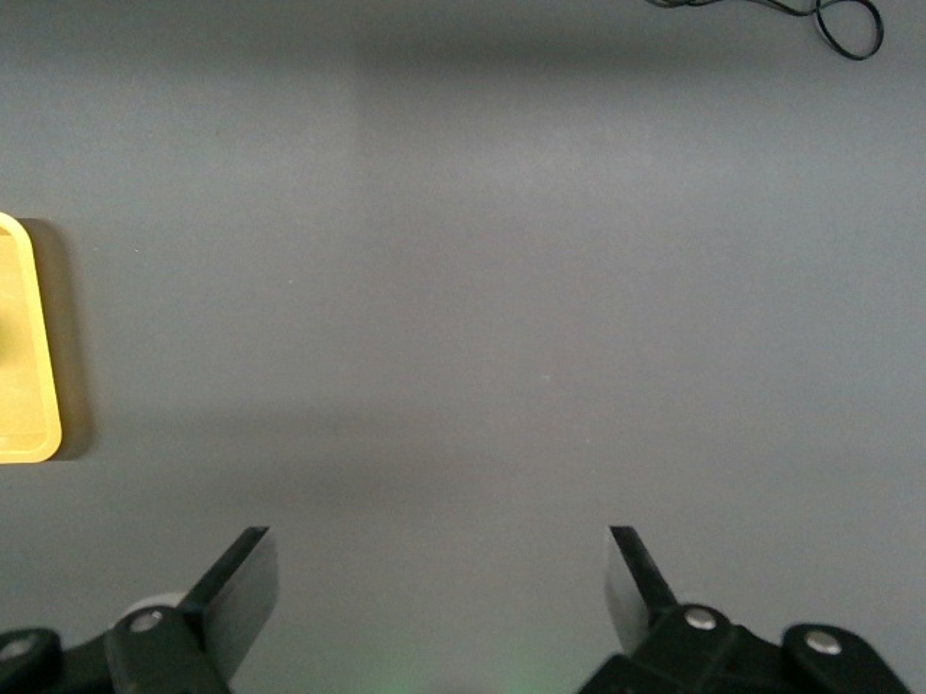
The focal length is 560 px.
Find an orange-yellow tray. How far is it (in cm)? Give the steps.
Pixel: (31, 422)
Edges: (30, 245), (30, 461)
Apparent span = 461 − 245 = 216 px
Actual span ≈ 23.3 cm
Depth = focal length × actual span ÷ apparent span = 560 × 23.3 ÷ 216 = 60.4 cm
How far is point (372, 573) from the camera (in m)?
0.65
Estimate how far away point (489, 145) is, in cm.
56.4
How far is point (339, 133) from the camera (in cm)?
56.2
